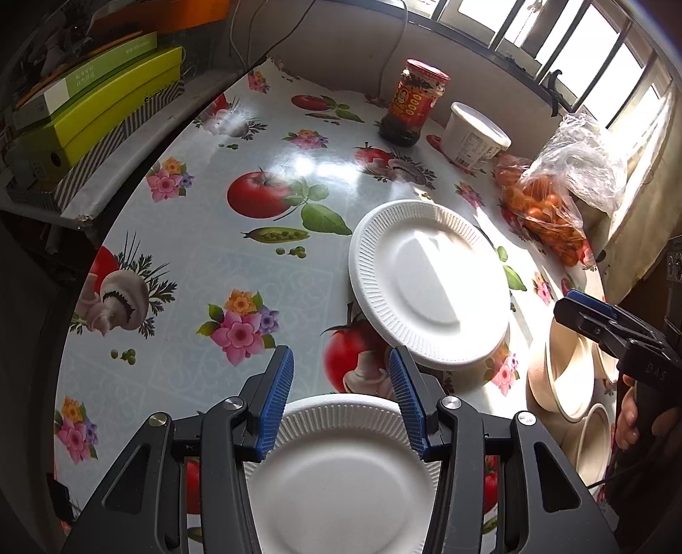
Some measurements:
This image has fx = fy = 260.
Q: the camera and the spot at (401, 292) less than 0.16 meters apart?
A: no
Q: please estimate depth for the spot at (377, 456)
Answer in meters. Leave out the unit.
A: 0.155
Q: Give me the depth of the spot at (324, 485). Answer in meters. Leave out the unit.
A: 0.138
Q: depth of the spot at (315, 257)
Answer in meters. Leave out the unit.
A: 0.225
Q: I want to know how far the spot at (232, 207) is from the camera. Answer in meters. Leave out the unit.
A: 0.229
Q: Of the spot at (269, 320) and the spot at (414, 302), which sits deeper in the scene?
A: spot at (414, 302)
